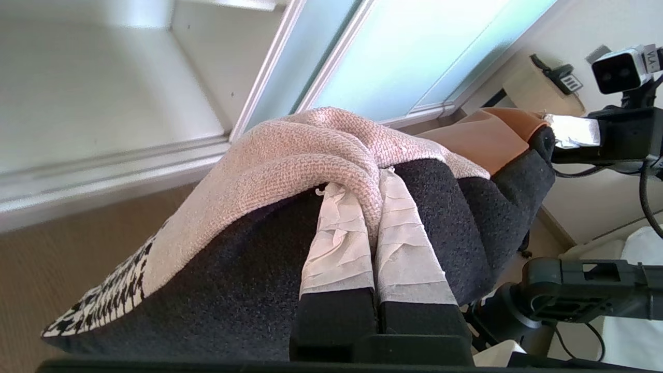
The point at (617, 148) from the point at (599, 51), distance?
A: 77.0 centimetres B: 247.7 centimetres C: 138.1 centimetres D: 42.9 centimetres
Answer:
C
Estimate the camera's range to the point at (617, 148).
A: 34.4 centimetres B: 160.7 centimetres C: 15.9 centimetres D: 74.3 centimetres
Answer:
A
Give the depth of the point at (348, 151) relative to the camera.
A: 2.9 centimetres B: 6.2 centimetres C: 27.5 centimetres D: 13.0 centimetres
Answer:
D
